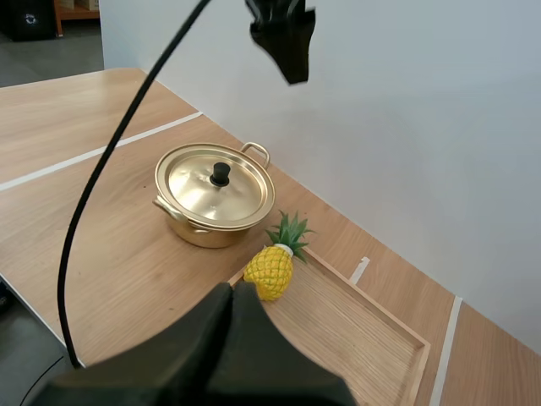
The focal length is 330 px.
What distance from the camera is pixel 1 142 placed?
0.48 meters

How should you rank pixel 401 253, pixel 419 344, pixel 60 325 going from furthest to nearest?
1. pixel 401 253
2. pixel 419 344
3. pixel 60 325

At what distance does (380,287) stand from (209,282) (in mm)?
273

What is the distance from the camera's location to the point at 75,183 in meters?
0.47

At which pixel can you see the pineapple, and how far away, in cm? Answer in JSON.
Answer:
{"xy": [271, 266], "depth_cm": 40.1}

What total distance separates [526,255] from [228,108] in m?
0.56

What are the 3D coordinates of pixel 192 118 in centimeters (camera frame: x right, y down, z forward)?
(-16.7, -18.2, 68.2)

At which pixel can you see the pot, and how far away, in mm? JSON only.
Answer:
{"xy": [215, 199], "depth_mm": 440}

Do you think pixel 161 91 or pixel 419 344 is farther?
pixel 161 91

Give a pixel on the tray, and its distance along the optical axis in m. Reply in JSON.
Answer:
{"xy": [356, 326], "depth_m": 0.446}

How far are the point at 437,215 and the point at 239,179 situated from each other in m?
0.31

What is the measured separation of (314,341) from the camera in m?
0.41

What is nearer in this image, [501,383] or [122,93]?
[501,383]

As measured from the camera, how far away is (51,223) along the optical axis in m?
0.42

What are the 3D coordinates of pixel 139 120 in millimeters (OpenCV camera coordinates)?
(-254, -163, 621)

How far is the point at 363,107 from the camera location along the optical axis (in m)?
0.50

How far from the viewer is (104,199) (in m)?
0.47

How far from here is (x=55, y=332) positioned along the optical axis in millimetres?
338

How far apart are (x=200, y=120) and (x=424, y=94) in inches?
17.03

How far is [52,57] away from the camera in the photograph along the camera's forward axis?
5.439ft
